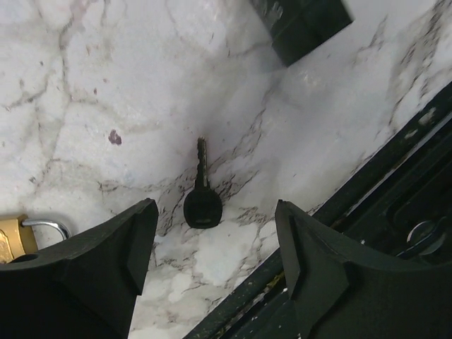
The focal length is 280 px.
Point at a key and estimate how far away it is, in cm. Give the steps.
Position in the image: (203, 206)
Endpoints: (202, 138), (202, 228)
Apparent size = 228 - 138 = 90 px
True size: about 6.2 cm
Depth = focal length * true size / apparent size = 280 * 6.2 / 90 = 19.3 cm
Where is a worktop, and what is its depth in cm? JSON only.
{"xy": [106, 70], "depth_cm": 16.6}
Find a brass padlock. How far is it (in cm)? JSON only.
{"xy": [13, 239], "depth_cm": 17.6}
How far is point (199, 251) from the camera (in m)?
0.205
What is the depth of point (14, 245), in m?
0.176
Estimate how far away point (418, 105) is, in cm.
19.2
